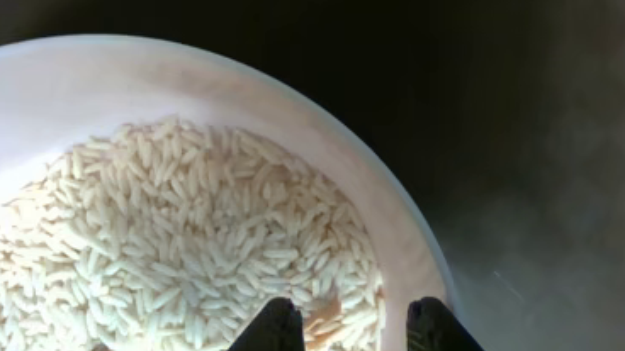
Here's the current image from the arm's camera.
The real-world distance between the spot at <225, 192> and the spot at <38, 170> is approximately four centimetres.
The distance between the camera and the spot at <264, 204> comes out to thirteen centimetres.
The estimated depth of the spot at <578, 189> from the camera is fourteen centimetres.
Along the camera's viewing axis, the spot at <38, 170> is thirteen centimetres out.
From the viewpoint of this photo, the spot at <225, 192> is thirteen centimetres away.
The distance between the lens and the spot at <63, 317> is thirteen centimetres.
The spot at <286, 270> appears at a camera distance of thirteen centimetres.
